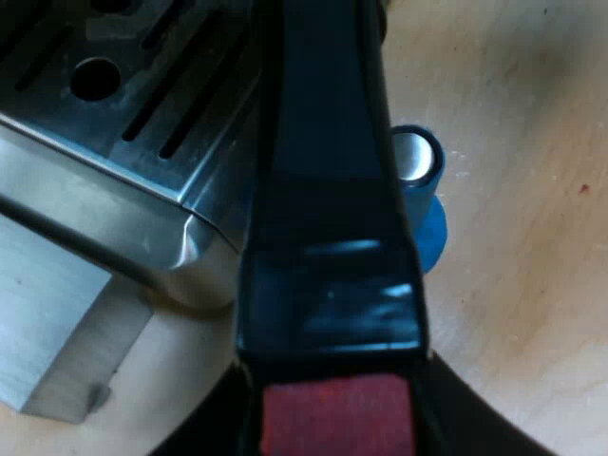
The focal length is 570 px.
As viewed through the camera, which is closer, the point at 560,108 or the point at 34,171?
the point at 34,171

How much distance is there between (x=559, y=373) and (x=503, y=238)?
6.0 centimetres

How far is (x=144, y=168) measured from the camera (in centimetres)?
20.3

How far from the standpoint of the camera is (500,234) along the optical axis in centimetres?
25.4

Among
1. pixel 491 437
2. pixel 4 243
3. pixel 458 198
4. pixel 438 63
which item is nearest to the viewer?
pixel 491 437

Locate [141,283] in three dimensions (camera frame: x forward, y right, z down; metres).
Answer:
(0.216, -0.064, 0.015)

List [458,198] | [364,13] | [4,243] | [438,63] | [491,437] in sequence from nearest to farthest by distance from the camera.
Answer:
1. [491,437]
2. [364,13]
3. [4,243]
4. [458,198]
5. [438,63]

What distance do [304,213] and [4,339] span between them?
0.15 metres

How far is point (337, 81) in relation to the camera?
93 millimetres

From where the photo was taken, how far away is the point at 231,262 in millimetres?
215

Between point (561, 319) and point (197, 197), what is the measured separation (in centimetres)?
15.6

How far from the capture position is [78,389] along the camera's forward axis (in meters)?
0.21

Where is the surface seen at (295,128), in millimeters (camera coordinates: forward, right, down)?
(88, -2, -17)

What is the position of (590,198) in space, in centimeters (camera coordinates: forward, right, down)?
(26.0, 12.5, -2.0)

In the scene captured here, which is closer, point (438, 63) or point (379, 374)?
point (379, 374)

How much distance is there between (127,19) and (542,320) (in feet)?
0.68

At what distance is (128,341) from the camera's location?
9.09 inches

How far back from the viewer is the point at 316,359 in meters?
0.07

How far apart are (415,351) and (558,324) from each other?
0.19 m

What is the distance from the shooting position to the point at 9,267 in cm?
19.7

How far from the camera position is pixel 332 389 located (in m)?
0.07

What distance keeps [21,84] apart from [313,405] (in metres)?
0.20
